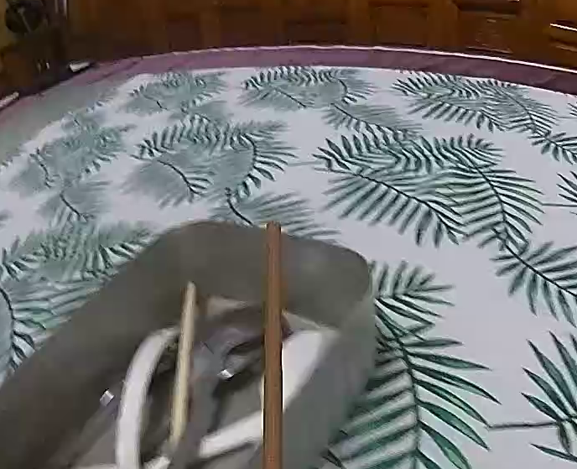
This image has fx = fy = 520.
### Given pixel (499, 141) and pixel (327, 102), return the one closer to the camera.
Pixel (499, 141)

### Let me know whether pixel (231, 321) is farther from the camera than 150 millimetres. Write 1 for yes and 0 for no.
1

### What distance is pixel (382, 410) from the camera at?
218 millimetres

